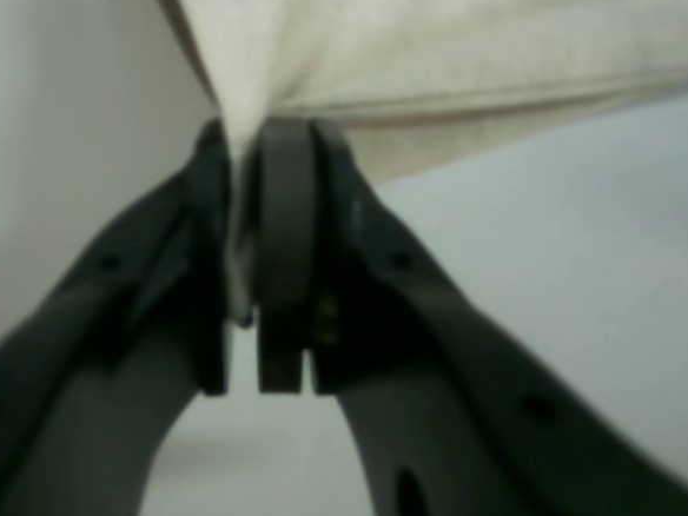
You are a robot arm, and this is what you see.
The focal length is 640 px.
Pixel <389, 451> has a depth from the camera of nine centimetres.
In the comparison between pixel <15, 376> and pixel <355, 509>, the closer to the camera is pixel <15, 376>.
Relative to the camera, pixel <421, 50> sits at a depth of sixteen centimetres.
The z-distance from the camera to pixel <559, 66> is sixteen centimetres.
